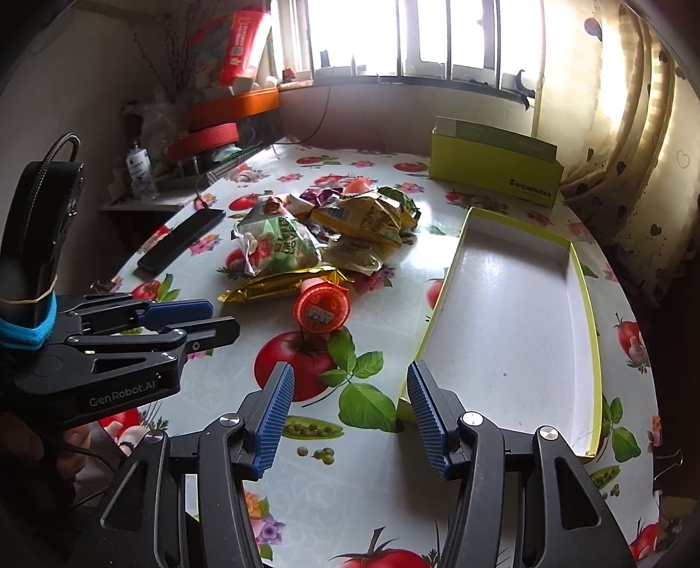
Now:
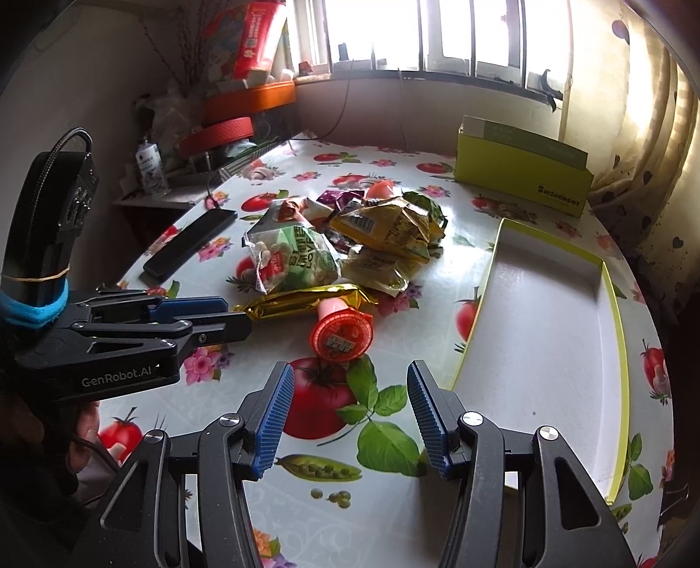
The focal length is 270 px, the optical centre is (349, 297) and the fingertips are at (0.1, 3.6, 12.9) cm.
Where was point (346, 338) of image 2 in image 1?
[326, 310]
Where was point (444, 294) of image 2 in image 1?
[416, 275]
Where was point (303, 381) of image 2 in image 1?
[288, 351]
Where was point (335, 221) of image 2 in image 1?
[315, 213]
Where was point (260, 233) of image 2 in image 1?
[248, 225]
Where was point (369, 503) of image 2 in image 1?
[352, 459]
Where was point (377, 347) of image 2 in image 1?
[355, 319]
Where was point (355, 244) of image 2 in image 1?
[334, 234]
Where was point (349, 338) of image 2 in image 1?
[329, 310]
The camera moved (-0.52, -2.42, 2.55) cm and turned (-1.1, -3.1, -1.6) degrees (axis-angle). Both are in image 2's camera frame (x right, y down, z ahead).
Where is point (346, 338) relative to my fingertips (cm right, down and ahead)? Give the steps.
Match in image 1: (326, 310)
Lens distortion: small
Without the rotation = (326, 310) rotated by (1.1, 3.1, 1.6) degrees = (340, 304)
Shift in y = 304 - 338 = -34 px
Pixels from centre = 304 - 297 = 7 px
Depth = (focal length * move down - pixels from centre * move ahead) / shift = (270 * (-2.42) - 7 * 2.55) / (-34) = (-653.4 - 17.85) / (-34) = -671.25 / (-34) = 19.7 cm
Right of the camera = (x - centre x) * depth / focal length = (346 - 349) * 19.7 / 270 = -0.2 cm
Down from the camera = (y - centre y) * depth / focal length = (338 - 297) * 19.7 / 270 = 3.0 cm
Offset = (right, down, depth) - fingertips = (-0.2, 3.0, 19.7) - (0.1, 3.6, 12.9) = (-0.3, -0.6, 6.8) cm
Between the fingers? no
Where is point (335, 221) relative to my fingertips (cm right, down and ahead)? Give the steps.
Match in image 1: (315, 213)
Lens distortion: too large to triangulate
Depth by eye: about 26.5 cm
Right of the camera: about -1.4 cm
Down from the camera: about -7.7 cm
Offset = (right, down, depth) - fingertips = (-1.4, -7.7, 26.5) - (0.1, 3.6, 12.9) = (-1.5, -11.3, 13.6) cm
Between the fingers? no
